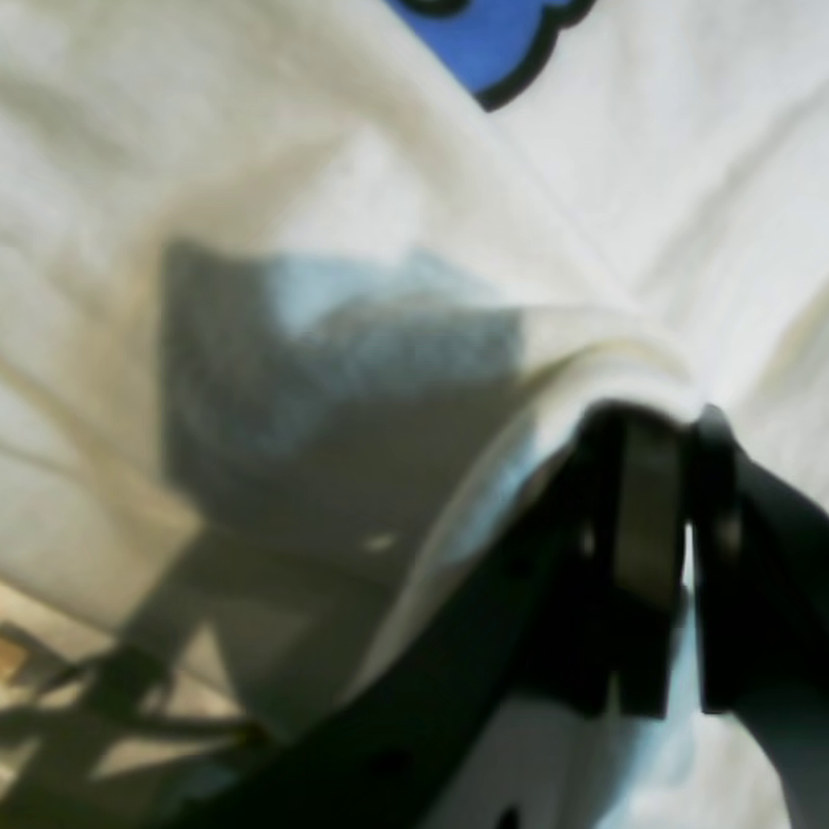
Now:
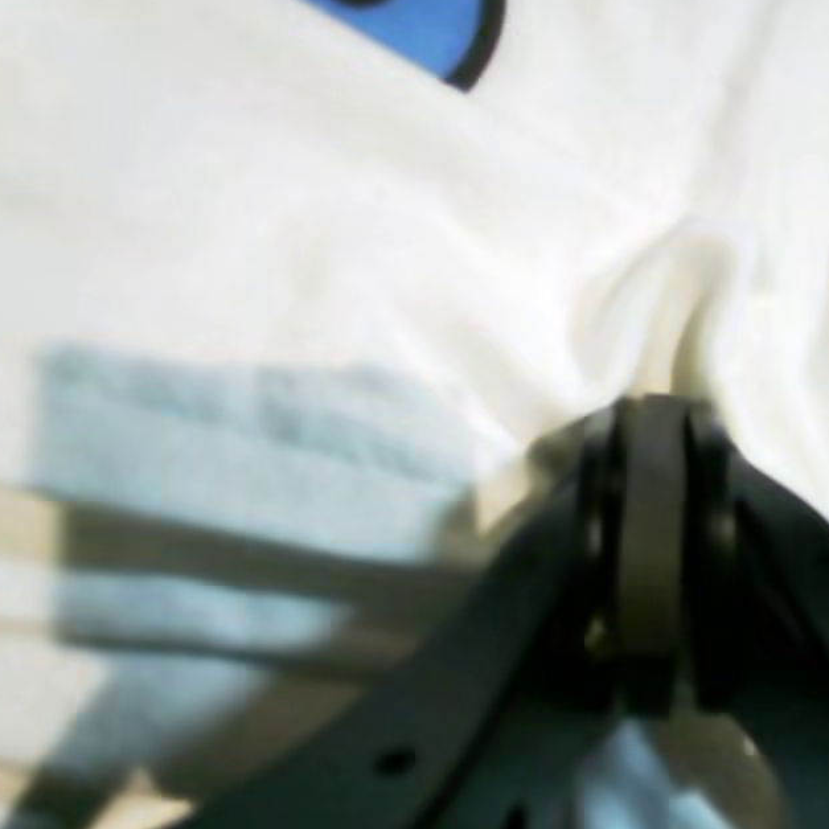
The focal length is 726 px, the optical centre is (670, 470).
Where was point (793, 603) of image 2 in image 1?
on the gripper
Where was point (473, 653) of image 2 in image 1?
on the gripper
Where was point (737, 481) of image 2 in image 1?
on the gripper
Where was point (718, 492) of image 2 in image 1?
on the gripper
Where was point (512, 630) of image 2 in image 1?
on the gripper
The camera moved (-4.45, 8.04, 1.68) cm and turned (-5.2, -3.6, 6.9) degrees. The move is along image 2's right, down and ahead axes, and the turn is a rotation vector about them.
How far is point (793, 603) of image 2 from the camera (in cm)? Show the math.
Same point in image 1: it moves with the camera, so can't triangulate
Depth by eye ≈ 7.7 cm
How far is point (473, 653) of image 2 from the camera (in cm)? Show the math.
Same point in image 1: it moves with the camera, so can't triangulate
Depth by eye ≈ 7.0 cm
